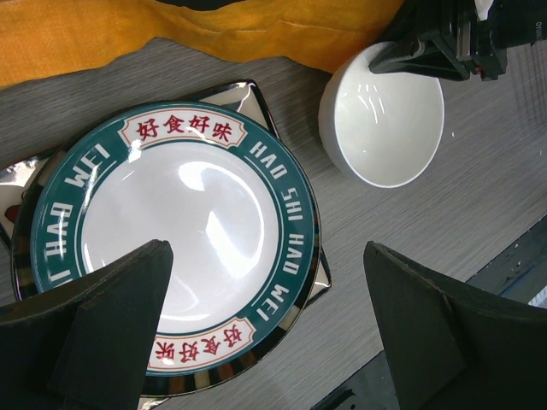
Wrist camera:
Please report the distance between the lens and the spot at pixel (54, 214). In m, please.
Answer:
Around 0.207 m.
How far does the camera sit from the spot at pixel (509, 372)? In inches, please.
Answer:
Around 2.4 in.
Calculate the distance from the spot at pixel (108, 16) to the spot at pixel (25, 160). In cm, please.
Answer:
Around 10.8 cm.
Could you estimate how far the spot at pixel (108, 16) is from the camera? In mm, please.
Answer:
Around 214 mm.
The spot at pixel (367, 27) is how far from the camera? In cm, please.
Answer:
Around 26.4 cm.
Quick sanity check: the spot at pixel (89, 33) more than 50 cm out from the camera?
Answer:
Nope.
